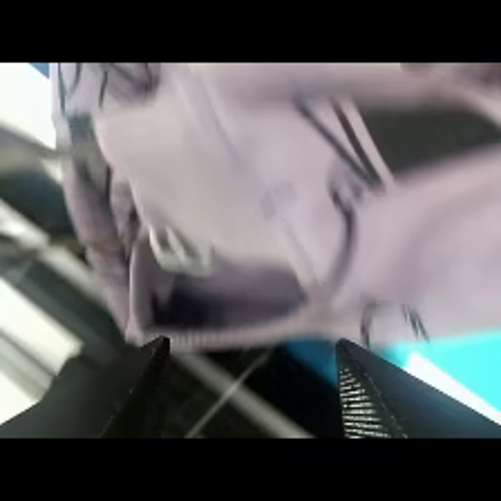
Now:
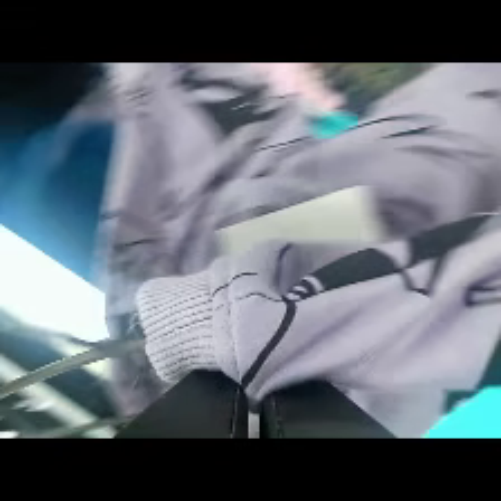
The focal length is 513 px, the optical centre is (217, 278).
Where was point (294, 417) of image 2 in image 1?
on the gripper
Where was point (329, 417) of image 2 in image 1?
on the gripper
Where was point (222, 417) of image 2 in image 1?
on the gripper
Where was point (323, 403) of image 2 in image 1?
on the gripper
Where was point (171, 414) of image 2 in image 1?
on the gripper
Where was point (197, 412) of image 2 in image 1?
on the gripper
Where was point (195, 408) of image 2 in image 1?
on the gripper
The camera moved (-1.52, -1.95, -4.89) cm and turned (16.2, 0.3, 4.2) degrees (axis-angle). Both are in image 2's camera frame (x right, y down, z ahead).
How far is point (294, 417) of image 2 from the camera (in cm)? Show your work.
Same point in image 1: it moves with the camera, so can't triangulate
Estimated depth ≈ 11.0 cm
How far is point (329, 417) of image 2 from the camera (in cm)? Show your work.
Same point in image 1: it moves with the camera, so can't triangulate
Estimated depth ≈ 10.8 cm
